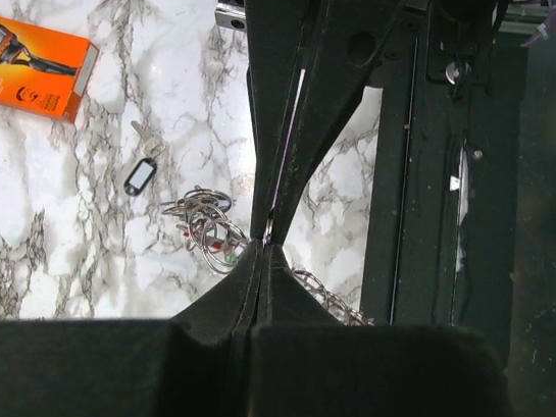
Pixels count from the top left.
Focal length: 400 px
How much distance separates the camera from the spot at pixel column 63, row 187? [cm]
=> Maybe 46.9 centimetres.
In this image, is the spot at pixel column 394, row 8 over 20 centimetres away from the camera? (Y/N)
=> N.
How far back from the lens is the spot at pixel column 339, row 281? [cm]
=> Roughly 44.3 centimetres from the viewpoint.
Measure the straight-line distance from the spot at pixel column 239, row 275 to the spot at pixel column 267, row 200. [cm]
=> approx 4.2 centimetres
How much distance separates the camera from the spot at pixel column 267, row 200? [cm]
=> The spot at pixel column 267, row 200 sits about 14.3 centimetres away.
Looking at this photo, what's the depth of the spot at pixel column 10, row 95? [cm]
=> Looks like 46.0 centimetres.
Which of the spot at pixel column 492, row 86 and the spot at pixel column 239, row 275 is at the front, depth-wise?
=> Pretty sure it's the spot at pixel column 239, row 275.
